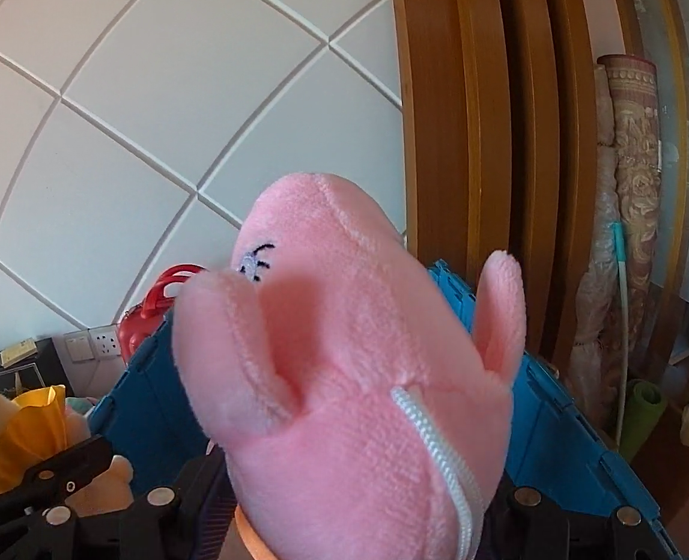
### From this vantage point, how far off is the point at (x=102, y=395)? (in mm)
779 mm

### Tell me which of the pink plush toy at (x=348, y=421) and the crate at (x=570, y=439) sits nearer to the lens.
the pink plush toy

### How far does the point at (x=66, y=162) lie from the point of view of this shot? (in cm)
61.3 cm

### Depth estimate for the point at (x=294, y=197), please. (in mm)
95 mm

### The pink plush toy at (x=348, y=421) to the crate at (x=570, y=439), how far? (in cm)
23.9 cm

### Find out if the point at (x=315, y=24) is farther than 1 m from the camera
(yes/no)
no

